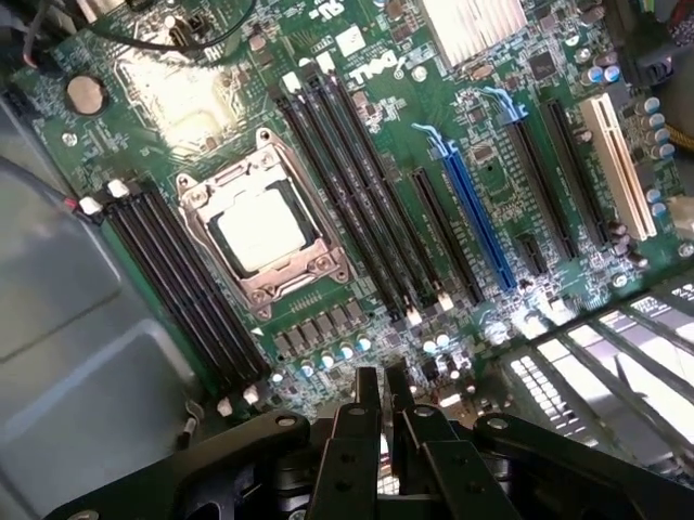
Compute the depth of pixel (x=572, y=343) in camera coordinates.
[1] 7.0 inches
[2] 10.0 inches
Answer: 2
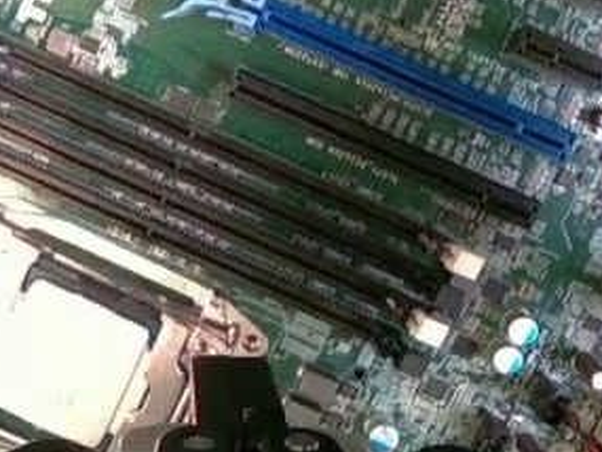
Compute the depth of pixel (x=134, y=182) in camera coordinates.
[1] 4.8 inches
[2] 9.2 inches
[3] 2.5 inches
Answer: 2
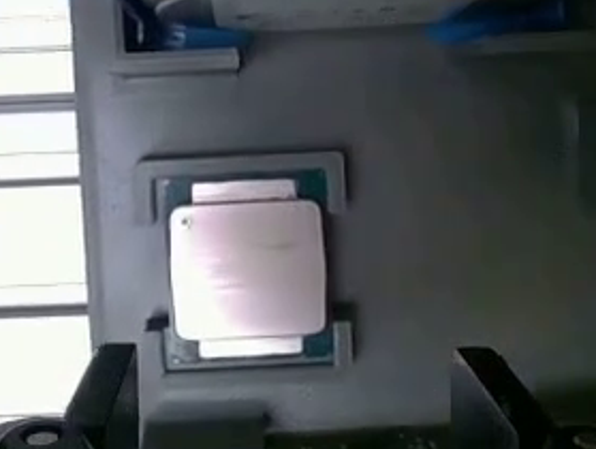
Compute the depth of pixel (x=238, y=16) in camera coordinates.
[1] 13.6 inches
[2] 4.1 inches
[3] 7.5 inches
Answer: 3
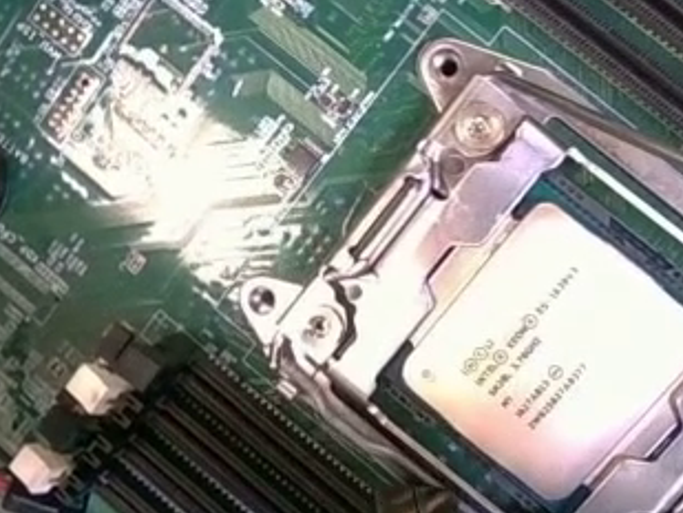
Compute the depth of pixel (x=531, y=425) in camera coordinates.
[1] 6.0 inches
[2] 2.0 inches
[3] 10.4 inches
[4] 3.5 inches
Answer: 1
